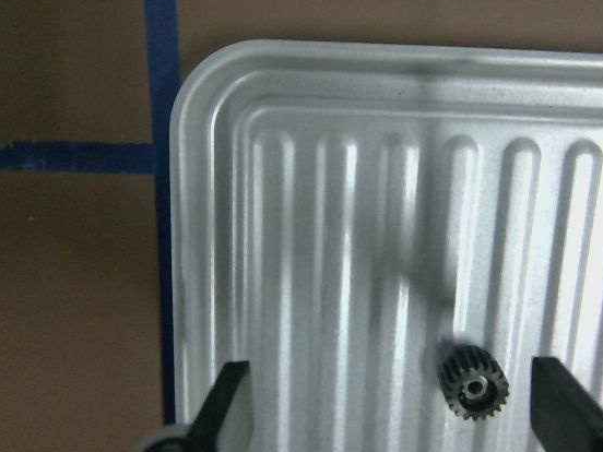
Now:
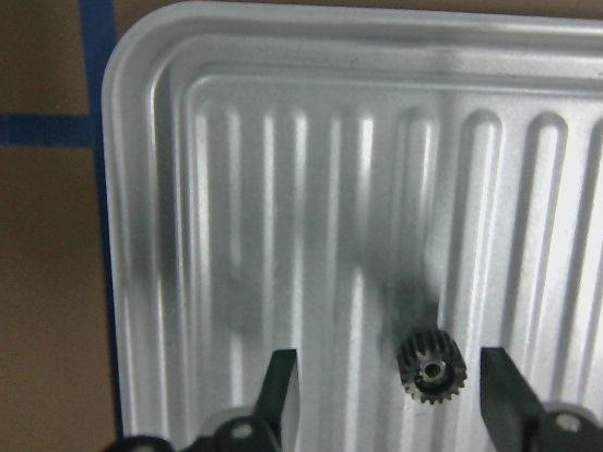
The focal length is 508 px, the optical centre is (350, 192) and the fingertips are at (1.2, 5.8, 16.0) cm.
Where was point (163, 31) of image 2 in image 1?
[228, 66]
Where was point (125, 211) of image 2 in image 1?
[186, 234]
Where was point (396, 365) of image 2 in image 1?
[438, 383]
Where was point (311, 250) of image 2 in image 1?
[358, 271]
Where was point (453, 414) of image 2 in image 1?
[493, 431]
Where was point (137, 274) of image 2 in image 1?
[194, 294]
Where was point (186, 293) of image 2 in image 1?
[238, 312]
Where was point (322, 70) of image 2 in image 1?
[372, 101]
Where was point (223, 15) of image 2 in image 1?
[284, 53]
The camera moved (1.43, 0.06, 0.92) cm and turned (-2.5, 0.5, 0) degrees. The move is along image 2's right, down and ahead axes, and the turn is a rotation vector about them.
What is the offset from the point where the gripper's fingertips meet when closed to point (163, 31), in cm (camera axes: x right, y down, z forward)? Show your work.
In image 1: (228, 66)
Lens distortion: small
Without the rotation = (228, 66) rotated by (2.5, -0.5, 0) degrees = (222, 42)
Disparity in x = 222 − 163 = 59 px
Pixels from centre = 222 − 350 = -128 px
Depth = (focal length × move right − pixels from centre × move ahead) / disparity = (508 × 1.43 − (-128) × 0.92) / 59 = (726.44 − (-117.76)) / 59 = 844.2 / 59 = 14.3 cm
Right of the camera = (x − centre x) × depth / focal length = (163 − 350) × 14.3 / 508 = -5.3 cm
Down from the camera = (y − centre y) × depth / focal length = (31 − 192) × 14.3 / 508 = -4.5 cm
From the fingertips = (right, down, depth) − fingertips = (-5.3, -4.5, 14.3) − (1.2, 5.8, 16.0) = (-6.5, -10.3, -1.7) cm
Is that point where the fingertips would close? no
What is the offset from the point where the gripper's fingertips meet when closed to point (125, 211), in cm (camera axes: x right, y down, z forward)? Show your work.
In image 1: (186, 234)
Lens distortion: small
Without the rotation = (186, 234) rotated by (2.5, -0.5, 0) degrees = (182, 212)
Disparity in x = 182 − 125 = 57 px
Pixels from centre = 182 − 350 = -168 px
Depth = (focal length × move right − pixels from centre × move ahead) / disparity = (508 × 1.43 − (-168) × 0.92) / 57 = (726.44 − (-154.56)) / 57 = 881 / 57 = 15.5 cm
Right of the camera = (x − centre x) × depth / focal length = (125 − 350) × 15.5 / 508 = -6.9 cm
Down from the camera = (y − centre y) × depth / focal length = (211 − 192) × 15.5 / 508 = 0.6 cm
From the fingertips = (right, down, depth) − fingertips = (-6.9, 0.6, 15.5) − (1.2, 5.8, 16.0) = (-8.1, -5.2, -0.5) cm
Is that point where the fingertips would close? no
